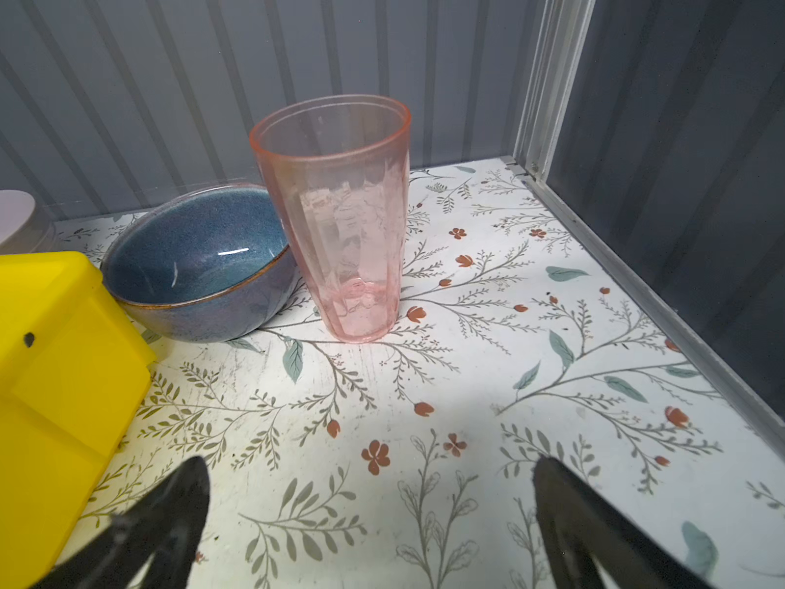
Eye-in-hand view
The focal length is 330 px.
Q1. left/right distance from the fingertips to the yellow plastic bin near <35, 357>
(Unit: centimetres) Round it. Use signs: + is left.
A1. 15

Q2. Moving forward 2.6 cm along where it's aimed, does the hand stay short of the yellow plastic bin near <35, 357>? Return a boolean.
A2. True

